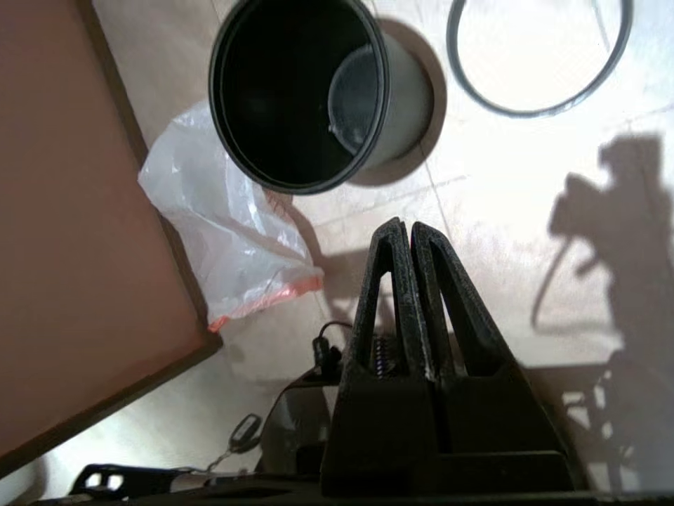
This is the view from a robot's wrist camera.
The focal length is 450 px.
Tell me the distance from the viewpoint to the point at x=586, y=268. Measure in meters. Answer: About 0.672 meters.
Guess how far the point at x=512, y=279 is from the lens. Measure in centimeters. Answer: Close to 73.3 centimeters.
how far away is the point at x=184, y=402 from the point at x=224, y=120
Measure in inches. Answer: Looks like 33.7 inches.
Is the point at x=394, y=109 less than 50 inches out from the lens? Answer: yep
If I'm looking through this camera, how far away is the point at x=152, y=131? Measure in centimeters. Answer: It's 102.9 centimeters away.
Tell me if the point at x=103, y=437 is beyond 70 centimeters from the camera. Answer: yep
